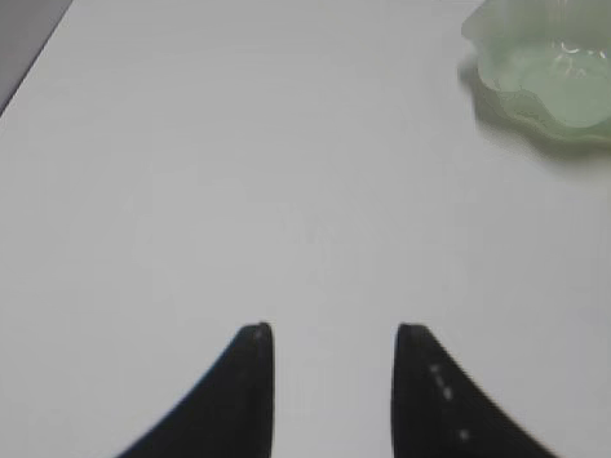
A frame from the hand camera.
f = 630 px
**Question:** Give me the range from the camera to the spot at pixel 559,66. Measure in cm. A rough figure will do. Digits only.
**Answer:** 59

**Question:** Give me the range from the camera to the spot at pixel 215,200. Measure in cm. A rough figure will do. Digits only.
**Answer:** 48

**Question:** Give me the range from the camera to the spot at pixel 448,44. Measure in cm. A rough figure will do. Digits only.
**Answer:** 62

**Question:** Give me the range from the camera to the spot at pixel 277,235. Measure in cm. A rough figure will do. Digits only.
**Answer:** 46

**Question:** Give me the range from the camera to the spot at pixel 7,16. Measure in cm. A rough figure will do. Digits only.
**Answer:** 55

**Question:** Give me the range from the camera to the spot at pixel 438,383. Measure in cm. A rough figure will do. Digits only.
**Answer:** 9

